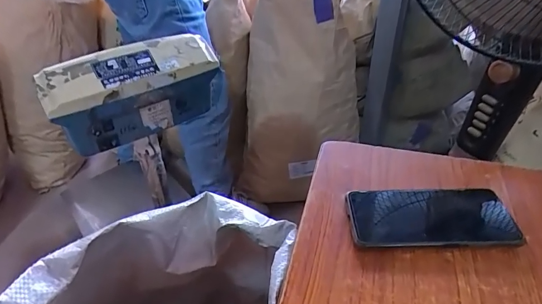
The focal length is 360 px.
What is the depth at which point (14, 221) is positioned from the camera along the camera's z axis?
1.264m

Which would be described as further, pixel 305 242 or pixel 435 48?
pixel 435 48

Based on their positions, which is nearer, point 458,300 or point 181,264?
point 458,300

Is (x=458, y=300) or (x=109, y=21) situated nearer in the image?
(x=458, y=300)

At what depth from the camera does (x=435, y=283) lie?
339 mm

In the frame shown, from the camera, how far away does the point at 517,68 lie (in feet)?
1.703

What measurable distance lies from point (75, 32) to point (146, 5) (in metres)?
0.446

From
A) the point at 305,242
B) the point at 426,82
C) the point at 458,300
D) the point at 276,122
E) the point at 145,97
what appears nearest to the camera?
the point at 458,300

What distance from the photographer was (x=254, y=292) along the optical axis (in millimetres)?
662

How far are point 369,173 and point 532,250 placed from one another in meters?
0.175

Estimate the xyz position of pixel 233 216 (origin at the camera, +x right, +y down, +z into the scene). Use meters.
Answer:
(-0.051, 0.089, 0.502)

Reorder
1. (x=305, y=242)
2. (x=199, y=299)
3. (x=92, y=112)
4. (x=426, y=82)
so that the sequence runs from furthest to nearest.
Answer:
(x=426, y=82)
(x=199, y=299)
(x=92, y=112)
(x=305, y=242)

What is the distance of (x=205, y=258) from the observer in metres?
0.523

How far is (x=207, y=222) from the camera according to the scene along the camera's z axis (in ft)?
1.679

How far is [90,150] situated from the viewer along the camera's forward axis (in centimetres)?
55.7

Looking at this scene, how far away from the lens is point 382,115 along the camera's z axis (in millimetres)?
1269

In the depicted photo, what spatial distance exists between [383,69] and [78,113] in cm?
84.6

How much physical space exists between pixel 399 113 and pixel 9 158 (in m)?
1.357

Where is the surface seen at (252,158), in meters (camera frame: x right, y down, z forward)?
(-0.056, 0.020, 1.128)

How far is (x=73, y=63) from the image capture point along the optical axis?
51.9 cm

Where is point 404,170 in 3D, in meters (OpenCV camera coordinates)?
(0.164, 0.023, 0.447)

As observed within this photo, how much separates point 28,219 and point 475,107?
139.6 cm

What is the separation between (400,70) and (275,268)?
2.643ft
